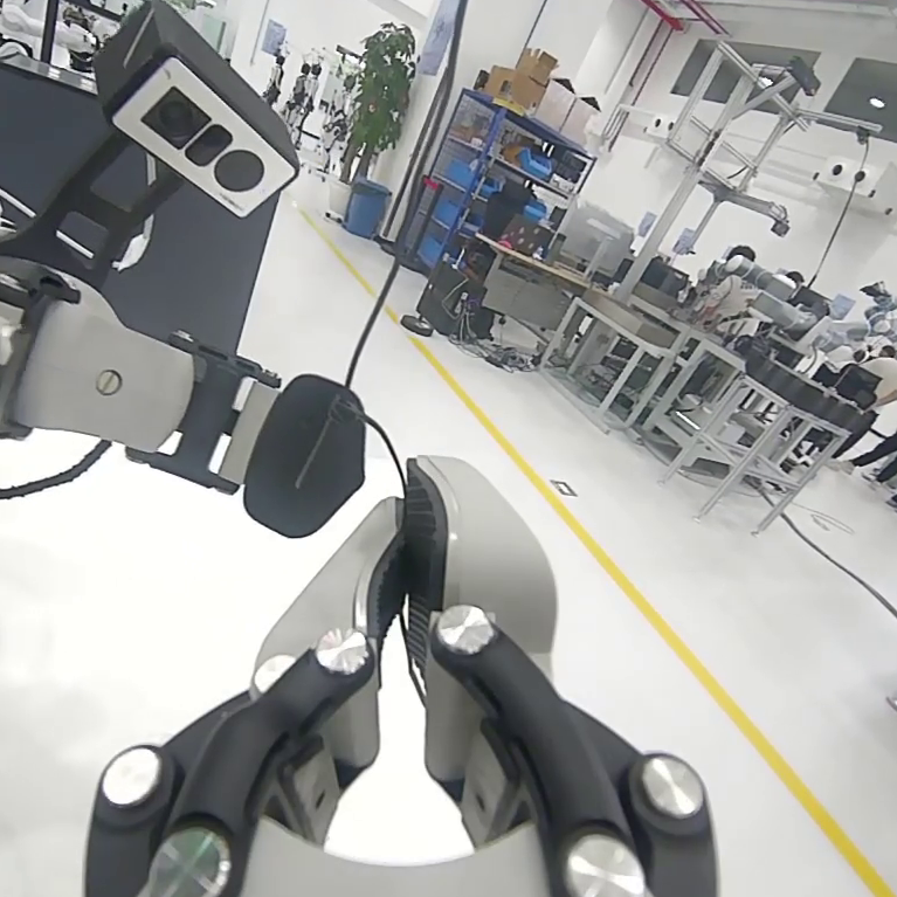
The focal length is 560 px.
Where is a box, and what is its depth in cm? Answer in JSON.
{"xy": [515, 89], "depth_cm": 451.9}
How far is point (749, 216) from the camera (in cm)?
491.6
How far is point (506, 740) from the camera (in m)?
0.08
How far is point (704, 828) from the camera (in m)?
0.07
